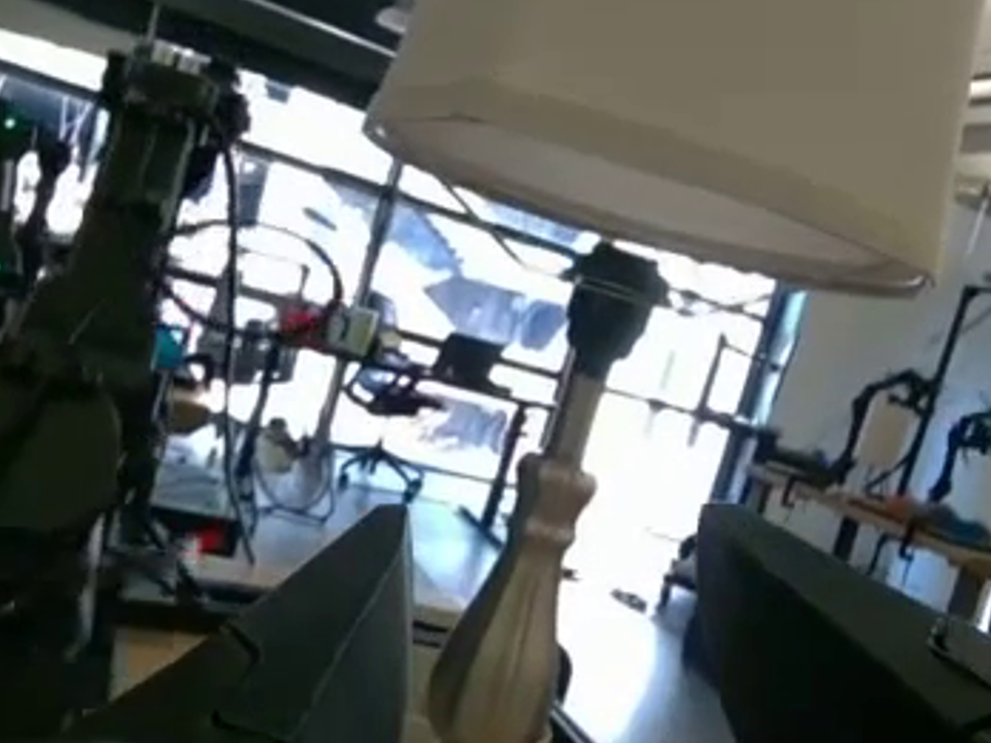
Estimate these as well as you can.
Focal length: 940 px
Query: Is the lamp at 684,61 left or right of the gripper, and by how much?
(1) 5.5 centimetres left
(2) 5.5 centimetres right
Result: 2
Query: vertical gripper-frame offset to the lamp at 684,61?
(1) 5.2 centimetres up
(2) 5.2 centimetres down
Result: 1
Query: how much further does the gripper need to advance to be level with the lamp at 684,61
(1) 13.4 centimetres
(2) 23.6 centimetres
Result: 2
